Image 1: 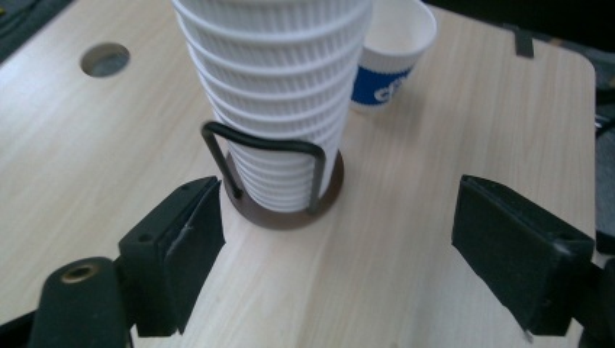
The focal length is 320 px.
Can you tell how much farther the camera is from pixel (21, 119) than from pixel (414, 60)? About 41 millimeters further away.
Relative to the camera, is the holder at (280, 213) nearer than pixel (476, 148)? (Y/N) Y
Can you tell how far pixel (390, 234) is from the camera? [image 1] About 271 millimeters.
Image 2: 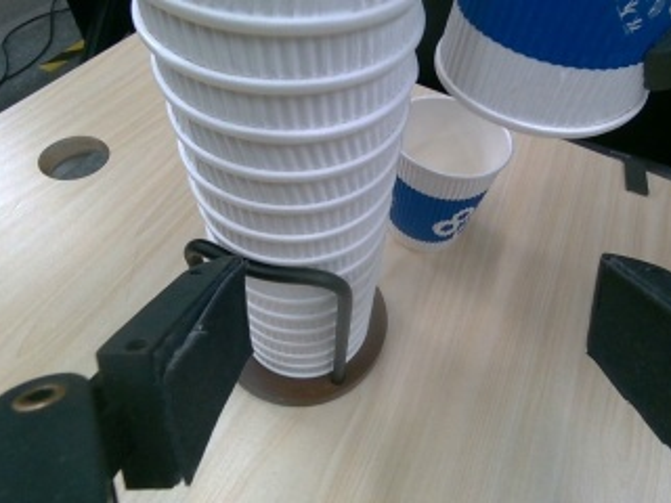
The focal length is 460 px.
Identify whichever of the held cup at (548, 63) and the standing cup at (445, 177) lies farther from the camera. The standing cup sits farther back.
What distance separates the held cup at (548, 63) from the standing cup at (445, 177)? Close to 131 millimeters.
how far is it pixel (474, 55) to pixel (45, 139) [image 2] They're about 362 millimeters apart.
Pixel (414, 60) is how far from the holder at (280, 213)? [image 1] It comes to 165 millimeters.
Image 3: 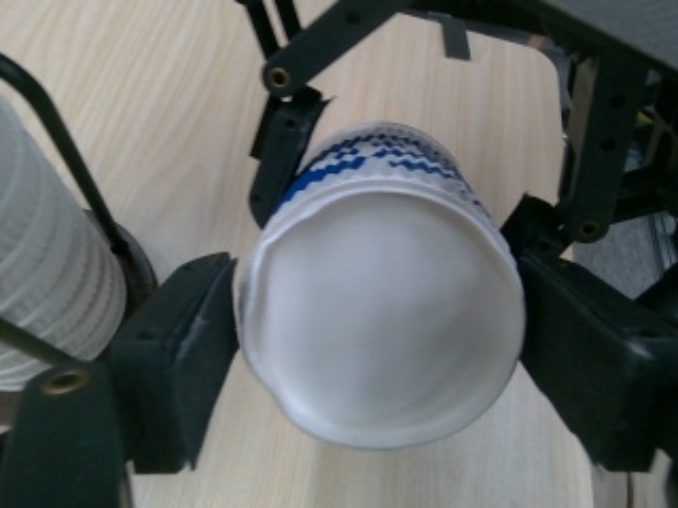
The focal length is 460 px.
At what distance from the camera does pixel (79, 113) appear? It's roughly 275 millimeters from the lens.
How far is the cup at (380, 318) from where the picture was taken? It's about 81 millimeters away.
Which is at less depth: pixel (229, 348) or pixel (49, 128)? The nearer one is pixel (229, 348).
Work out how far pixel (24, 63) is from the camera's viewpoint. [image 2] It's about 1442 millimeters away.
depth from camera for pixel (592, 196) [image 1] I'd say 300 millimeters.
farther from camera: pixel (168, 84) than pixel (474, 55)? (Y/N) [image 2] N
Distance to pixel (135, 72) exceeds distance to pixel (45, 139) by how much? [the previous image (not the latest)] Looks like 61 millimeters.
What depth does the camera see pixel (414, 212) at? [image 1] The camera is 281 millimeters from pixel (414, 212).
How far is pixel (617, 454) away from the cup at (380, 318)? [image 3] 41 millimeters
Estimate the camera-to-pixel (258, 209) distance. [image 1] Roughly 262 millimeters from the viewpoint.
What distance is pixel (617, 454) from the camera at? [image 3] I'd say 68 millimeters.
